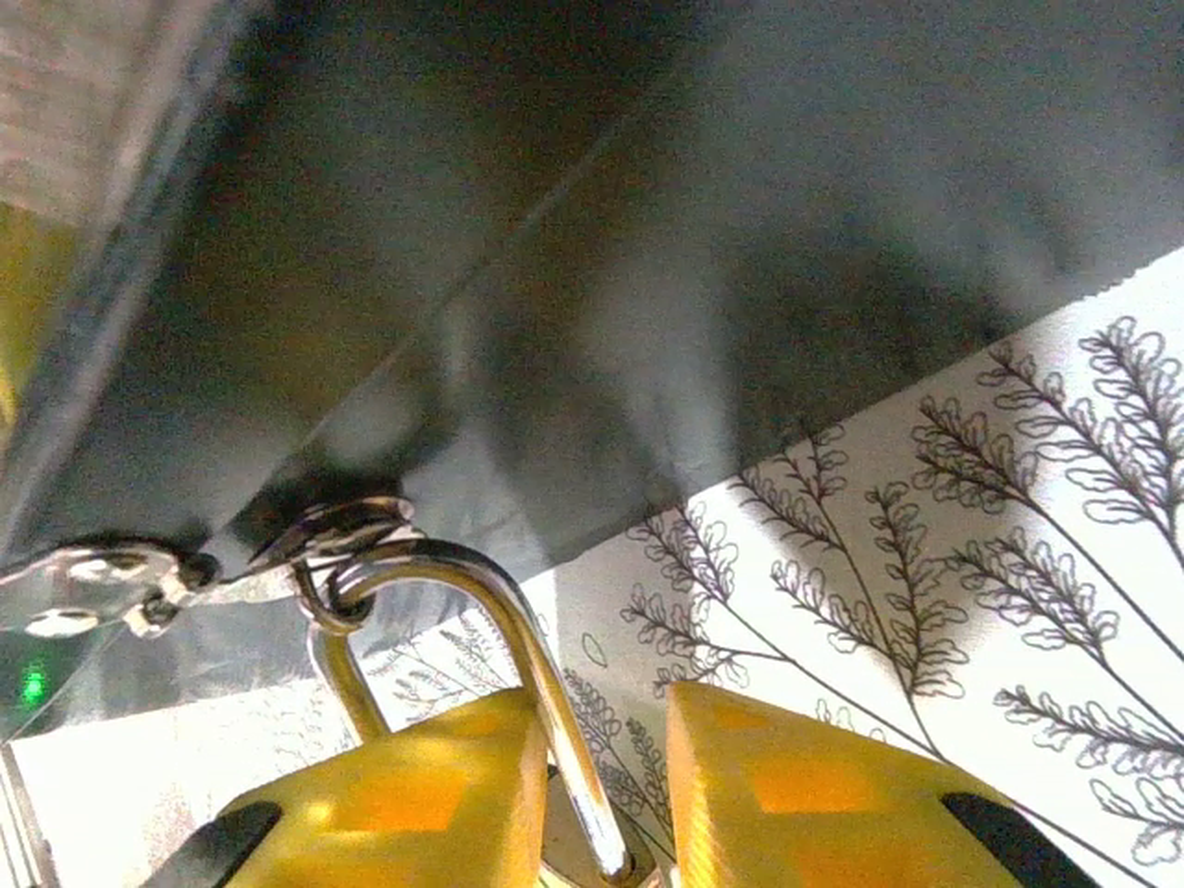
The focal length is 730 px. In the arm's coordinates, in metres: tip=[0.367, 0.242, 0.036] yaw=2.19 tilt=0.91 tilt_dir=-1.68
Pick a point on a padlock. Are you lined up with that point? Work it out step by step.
Padlock: pixel (533, 676)
Where the gripper would land if lowered straight down: (706, 688)
Offset right in the image ≈ -0.003 m
Offset up in the image ≈ 0.007 m
Image right, in the arm's axes = (cos(yaw), sin(yaw)) = (cos(2.19), sin(2.19)) = (-0.580, 0.814)
Image up, in the arm's axes = (-sin(yaw), cos(yaw)) = (-0.814, -0.580)
Move = offset right · image right + offset up · image up = -0.003 · (-0.580, 0.814) + 0.007 · (-0.814, -0.580) = (-0.004, -0.007) m
New position = tip + move = (0.367, 0.242) + (-0.004, -0.007) = (0.363, 0.235) m
Length of the move = √((-0.004)² + (-0.007)²) = 0.008 m
Lined up (within 0.02 m)? 0.008 < 0.02, so yes
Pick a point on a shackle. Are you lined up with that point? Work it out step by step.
Shackle: pixel (430, 557)
Where the gripper would land if lowered straight down: (706, 688)
Offset right in the image ≈ -0.006 m
Offset up in the image ≈ 0.021 m
Image right, in the arm's axes = (cos(yaw), sin(yaw)) = (cos(2.19), sin(2.19)) = (-0.580, 0.814)
Image up, in the arm's axes = (-sin(yaw), cos(yaw)) = (-0.814, -0.580)
Move = offset right · image right + offset up · image up = -0.006 · (-0.580, 0.814) + 0.021 · (-0.814, -0.580) = (-0.014, -0.017) m
New position = tip + move = (0.367, 0.242) + (-0.014, -0.017) = (0.353, 0.225) m
Length of the move = √((-0.014)² + (-0.017)²) = 0.022 m
Lined up (within 0.02 m)? 0.022 ≥ 0.02, so no
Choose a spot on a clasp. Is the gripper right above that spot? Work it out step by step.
Clasp: pixel (111, 565)
Where the gripper would land if lowered straight down: (706, 688)
Offset right in the image ≈ -0.013 m
Offset up in the image ≈ 0.021 m
Image right, in the arm's axes = (cos(yaw), sin(yaw)) = (cos(2.19), sin(2.19)) = (-0.580, 0.814)
Image up, in the arm's axes = (-sin(yaw), cos(yaw)) = (-0.814, -0.580)
Move = offset right · image right + offset up · image up = -0.013 · (-0.580, 0.814) + 0.021 · (-0.814, -0.580) = (-0.010, -0.023) m
New position = tip + move = (0.367, 0.242) + (-0.010, -0.023) = (0.357, 0.219) m
Length of the move = √((-0.010)² + (-0.023)²) = 0.025 m
Lined up (within 0.02 m)? 0.025 ≥ 0.02, so no
